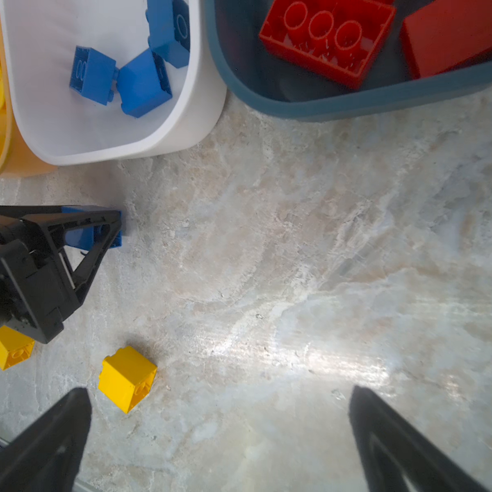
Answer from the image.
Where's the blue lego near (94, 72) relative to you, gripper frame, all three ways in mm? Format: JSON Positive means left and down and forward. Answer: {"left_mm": 91, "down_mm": -103, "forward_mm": 179}
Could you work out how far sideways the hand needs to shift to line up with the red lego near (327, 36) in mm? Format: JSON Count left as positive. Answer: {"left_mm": -61}
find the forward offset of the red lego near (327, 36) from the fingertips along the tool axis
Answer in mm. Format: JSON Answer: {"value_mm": 119}
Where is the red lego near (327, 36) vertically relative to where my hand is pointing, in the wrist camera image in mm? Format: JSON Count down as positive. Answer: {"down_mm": -115}
